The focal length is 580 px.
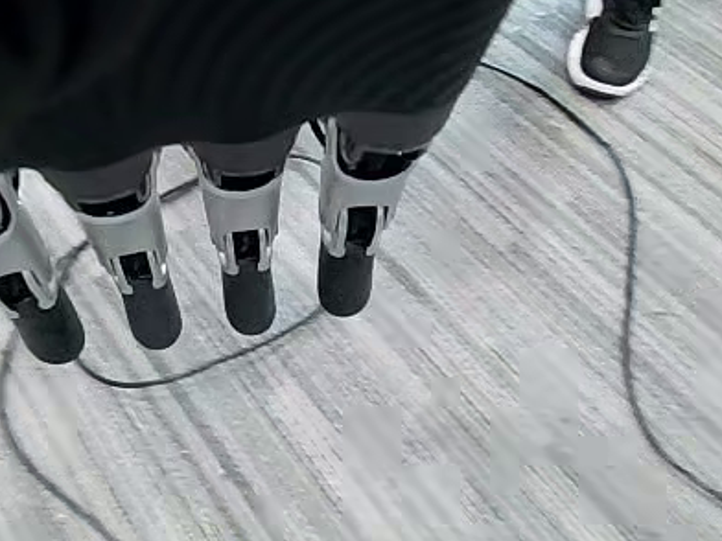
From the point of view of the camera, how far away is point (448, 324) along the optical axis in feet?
2.260

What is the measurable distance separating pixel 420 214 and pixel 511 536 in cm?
36.8

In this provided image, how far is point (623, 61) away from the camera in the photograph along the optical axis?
81.0cm

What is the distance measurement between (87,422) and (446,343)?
16.32 inches

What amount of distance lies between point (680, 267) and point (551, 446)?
10.55 inches

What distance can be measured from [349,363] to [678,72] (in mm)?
593

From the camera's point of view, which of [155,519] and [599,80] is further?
[599,80]

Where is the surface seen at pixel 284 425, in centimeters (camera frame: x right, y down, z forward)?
(-8.3, 17.0, 62.4)

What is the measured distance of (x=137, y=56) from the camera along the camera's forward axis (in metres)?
0.060

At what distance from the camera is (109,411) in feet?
2.015

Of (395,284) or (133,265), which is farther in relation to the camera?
(395,284)

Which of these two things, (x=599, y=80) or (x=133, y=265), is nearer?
(x=133, y=265)

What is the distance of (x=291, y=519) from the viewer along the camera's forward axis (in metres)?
0.587

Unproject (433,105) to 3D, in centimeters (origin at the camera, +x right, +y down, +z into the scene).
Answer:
(1.0, -2.4, 8.9)

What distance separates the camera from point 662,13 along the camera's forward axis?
2.941ft

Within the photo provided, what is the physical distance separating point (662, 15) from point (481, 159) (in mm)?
347

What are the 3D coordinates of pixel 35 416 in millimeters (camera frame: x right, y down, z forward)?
(-367, 167, 605)

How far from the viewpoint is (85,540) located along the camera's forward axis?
1.840 feet

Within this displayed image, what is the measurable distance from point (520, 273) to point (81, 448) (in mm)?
540

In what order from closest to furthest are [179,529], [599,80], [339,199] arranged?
[339,199] < [179,529] < [599,80]

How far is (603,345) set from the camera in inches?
27.46

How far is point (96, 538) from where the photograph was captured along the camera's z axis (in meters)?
0.563

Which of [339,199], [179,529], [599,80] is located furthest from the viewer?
[599,80]
